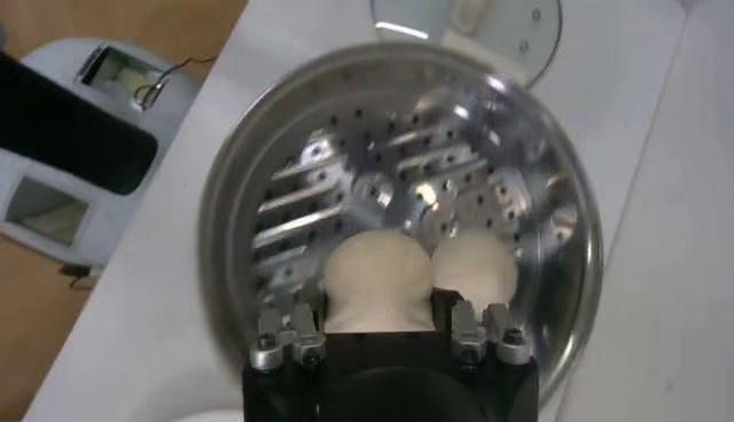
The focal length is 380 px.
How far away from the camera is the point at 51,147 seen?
763mm

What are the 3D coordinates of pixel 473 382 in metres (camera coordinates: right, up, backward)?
(0.037, -0.059, -0.135)

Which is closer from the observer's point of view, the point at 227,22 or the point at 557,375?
the point at 557,375

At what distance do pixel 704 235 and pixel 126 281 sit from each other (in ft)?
2.587

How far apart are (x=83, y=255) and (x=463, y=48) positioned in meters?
0.962

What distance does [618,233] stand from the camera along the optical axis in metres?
0.533

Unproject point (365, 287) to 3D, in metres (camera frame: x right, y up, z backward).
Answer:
(-0.003, -0.042, -0.227)

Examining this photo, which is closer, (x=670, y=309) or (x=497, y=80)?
(x=497, y=80)

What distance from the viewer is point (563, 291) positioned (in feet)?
0.968

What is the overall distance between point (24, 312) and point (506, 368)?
126.6 centimetres

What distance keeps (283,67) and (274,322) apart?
0.415m

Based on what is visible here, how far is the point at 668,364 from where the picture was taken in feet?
1.697

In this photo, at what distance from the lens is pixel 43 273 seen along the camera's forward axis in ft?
3.216

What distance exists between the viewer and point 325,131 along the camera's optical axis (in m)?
0.329

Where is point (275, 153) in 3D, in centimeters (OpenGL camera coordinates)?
(-7.8, 5.4, -31.5)

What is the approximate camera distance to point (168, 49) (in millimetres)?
1109

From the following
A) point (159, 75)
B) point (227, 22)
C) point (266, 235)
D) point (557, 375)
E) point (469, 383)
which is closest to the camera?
point (469, 383)

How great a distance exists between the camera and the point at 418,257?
23.7 cm

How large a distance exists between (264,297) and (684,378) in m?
0.582

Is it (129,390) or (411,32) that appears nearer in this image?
(129,390)

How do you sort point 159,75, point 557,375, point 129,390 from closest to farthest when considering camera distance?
point 557,375
point 129,390
point 159,75

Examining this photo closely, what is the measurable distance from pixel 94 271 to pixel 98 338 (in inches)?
24.04

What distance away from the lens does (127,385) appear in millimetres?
432
